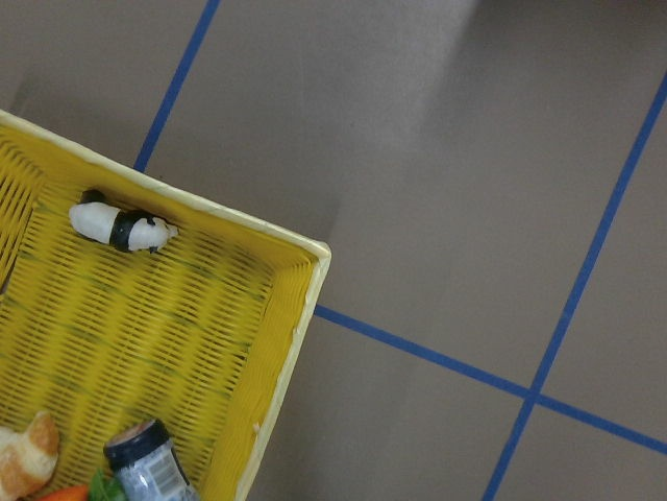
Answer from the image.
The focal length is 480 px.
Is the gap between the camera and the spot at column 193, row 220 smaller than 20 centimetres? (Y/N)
N

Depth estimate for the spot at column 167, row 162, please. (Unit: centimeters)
42.8 centimetres

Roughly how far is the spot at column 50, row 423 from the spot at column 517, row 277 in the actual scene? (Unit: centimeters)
41.7 centimetres

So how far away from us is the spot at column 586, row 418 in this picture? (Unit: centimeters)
42.4 centimetres

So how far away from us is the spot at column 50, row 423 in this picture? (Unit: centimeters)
39.6 centimetres

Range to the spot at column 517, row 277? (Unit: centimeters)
43.0 centimetres

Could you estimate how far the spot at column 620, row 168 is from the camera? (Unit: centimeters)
43.8 centimetres

